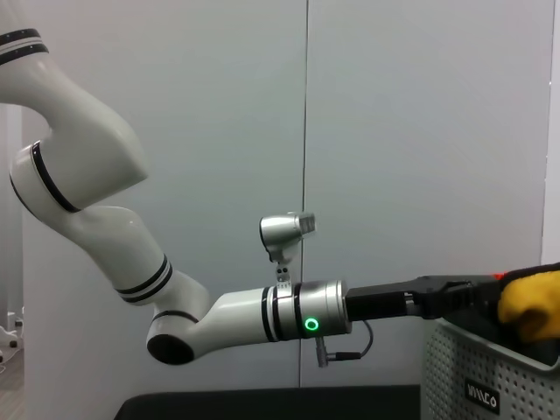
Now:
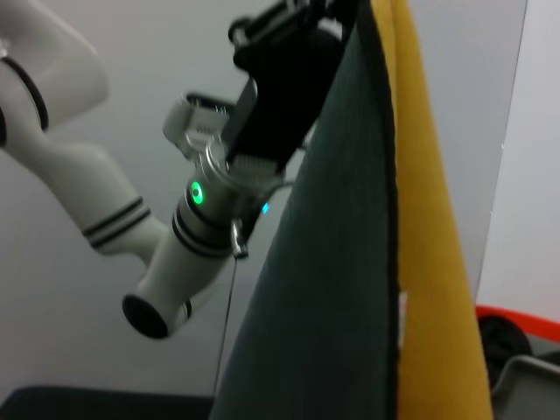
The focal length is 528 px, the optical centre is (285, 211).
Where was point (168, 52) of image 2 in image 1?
[213, 77]
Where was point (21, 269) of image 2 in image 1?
[116, 291]
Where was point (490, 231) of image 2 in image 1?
[547, 196]
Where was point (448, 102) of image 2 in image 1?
[488, 76]
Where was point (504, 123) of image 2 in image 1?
[548, 87]
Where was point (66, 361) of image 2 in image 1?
[165, 367]
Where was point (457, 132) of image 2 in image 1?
[500, 104]
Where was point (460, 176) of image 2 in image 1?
[509, 146]
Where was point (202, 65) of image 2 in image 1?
[246, 82]
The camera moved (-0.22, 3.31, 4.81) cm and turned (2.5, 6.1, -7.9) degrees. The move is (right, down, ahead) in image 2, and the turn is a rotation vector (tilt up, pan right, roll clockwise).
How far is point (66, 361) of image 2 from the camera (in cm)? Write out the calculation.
In image 1: (165, 367)
Lens distortion: small
With the camera's turn undone = (165, 367) rotated by (-2.5, -6.1, 7.9) degrees = (79, 375)
Shift in y = 375 − 361 = 14 px
Pixels from centre = 375 − 211 = 164 px
Depth = (focal length × move down − pixels from centre × move ahead) ÷ shift = (528 × 3.31 − 164 × 4.81) ÷ 14 = (1747.68 − 788.84) ÷ 14 = 958.84 ÷ 14 = 68.5 cm
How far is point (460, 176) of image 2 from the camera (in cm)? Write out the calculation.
In image 1: (509, 146)
Lens distortion: small
With the camera's turn undone = (509, 146) rotated by (-2.5, -6.1, 7.9) degrees = (450, 198)
Shift in y = 198 − 176 = 22 px
Pixels from centre = 198 − 211 = -13 px
Depth = (focal length × move down − pixels from centre × move ahead) ÷ shift = (528 × 3.31 − (-13) × 4.81) ÷ 22 = (1747.68 − (-62.53)) ÷ 22 = 1810.21 ÷ 22 = 82.3 cm
